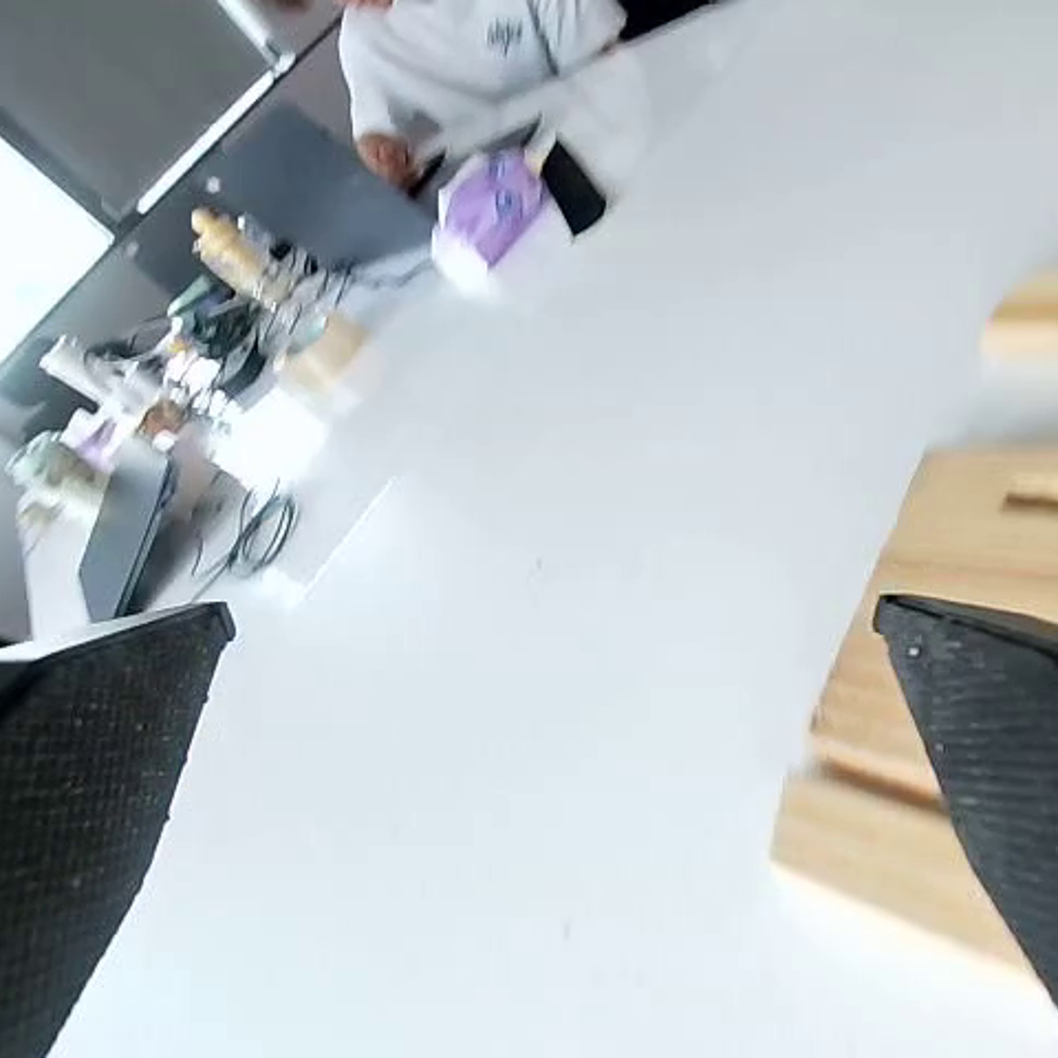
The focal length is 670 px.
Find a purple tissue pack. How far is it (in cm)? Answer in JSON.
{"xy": [492, 199], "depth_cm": 68.4}
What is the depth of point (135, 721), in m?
0.08
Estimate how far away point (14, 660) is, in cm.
6.5
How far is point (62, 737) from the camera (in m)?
0.07
